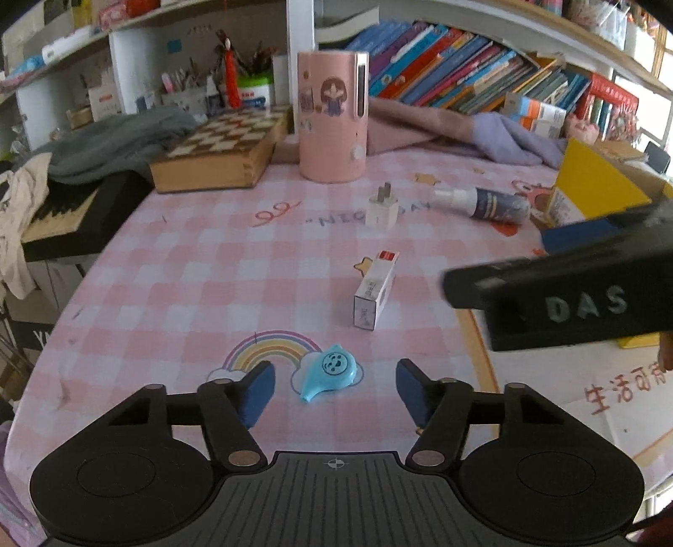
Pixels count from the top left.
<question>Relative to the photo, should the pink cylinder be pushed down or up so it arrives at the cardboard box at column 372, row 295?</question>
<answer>Down.</answer>
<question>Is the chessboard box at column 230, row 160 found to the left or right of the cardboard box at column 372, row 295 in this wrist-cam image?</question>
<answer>Left.</answer>
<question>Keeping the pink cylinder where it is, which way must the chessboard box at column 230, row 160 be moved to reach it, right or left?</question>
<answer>Right.</answer>
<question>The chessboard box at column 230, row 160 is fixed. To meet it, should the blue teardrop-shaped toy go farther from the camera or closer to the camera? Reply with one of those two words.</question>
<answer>Farther.</answer>
